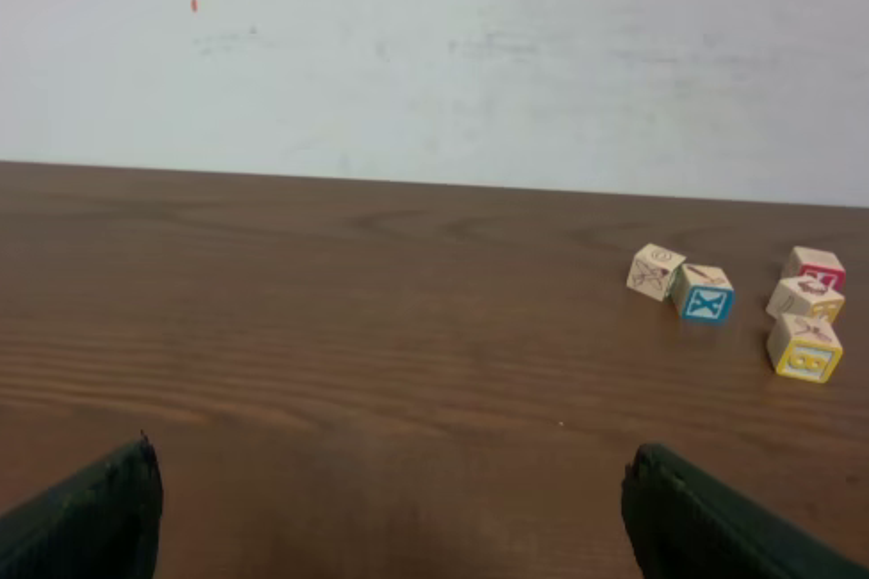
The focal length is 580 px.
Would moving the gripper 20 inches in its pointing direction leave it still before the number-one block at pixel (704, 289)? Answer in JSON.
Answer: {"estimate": false}
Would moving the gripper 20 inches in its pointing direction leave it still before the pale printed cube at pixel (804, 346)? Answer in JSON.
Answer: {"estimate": false}
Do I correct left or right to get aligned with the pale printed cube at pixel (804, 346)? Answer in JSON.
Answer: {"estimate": "right"}
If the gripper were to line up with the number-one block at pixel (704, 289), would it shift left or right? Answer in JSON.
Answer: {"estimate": "right"}
